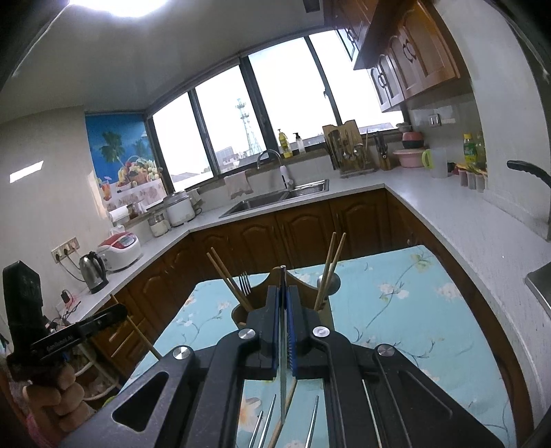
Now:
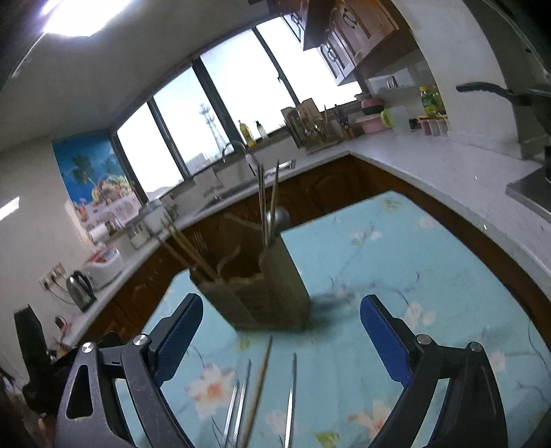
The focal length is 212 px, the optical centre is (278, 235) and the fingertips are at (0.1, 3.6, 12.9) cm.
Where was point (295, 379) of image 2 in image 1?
[315, 418]
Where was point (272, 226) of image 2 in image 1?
[323, 289]
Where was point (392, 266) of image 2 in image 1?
[412, 329]
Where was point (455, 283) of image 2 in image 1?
[460, 356]
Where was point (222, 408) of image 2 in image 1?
[245, 432]
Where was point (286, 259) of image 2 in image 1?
[328, 317]
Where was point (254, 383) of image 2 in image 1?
[277, 415]
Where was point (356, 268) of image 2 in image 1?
[382, 324]
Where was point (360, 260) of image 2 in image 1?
[385, 317]
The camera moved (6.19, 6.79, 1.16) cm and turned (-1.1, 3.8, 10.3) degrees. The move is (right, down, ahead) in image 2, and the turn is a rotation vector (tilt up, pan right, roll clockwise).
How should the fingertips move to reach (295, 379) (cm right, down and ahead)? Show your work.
Same point in image 1: (315, 418)
Lens distortion: too large to triangulate
Depth ≈ 21.2 cm
Right of the camera ≈ 2.0 cm
Down from the camera ≈ 17.3 cm
Offset = (right, down, depth) − fingertips = (2.0, 17.3, 21.2) − (0.1, 3.6, 12.9) = (1.9, 13.7, 8.3) cm
Would closing now pinch that exact spot? no
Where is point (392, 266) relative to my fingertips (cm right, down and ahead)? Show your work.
Same point in image 1: (412, 329)
Lens distortion: too large to triangulate
Depth ≈ 29.6 cm
Right of the camera ≈ 17.8 cm
Down from the camera ≈ 4.8 cm
Offset = (right, down, depth) − fingertips = (17.8, 4.8, 29.6) − (0.1, 3.6, 12.9) = (17.7, 1.2, 16.7) cm
Would closing now pinch that exact spot? no
